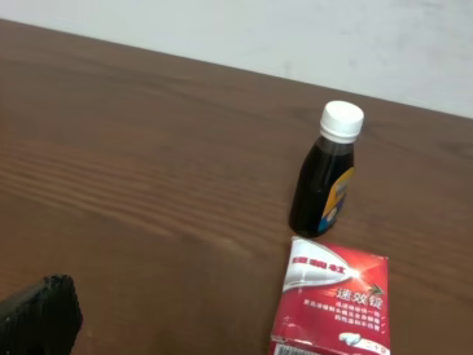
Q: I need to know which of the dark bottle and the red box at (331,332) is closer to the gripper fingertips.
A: red box
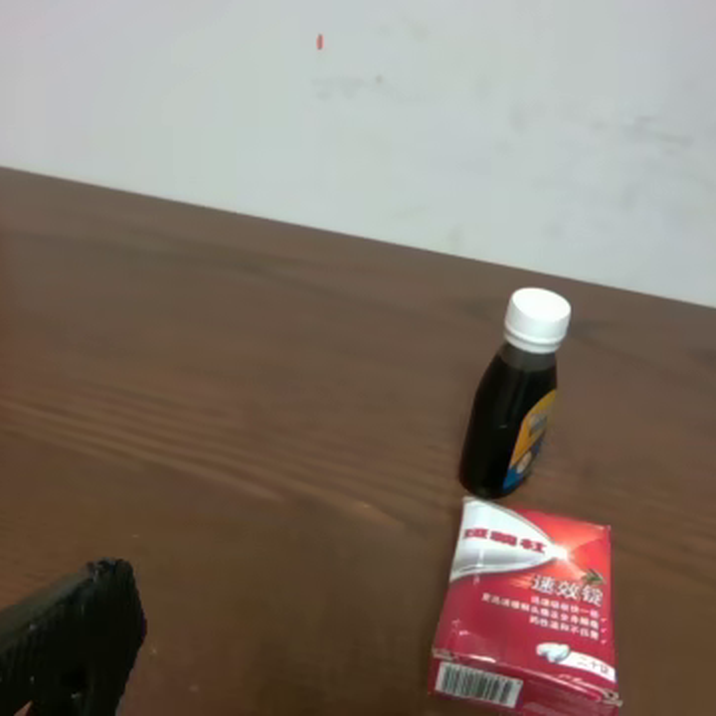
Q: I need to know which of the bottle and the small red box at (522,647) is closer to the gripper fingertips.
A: small red box
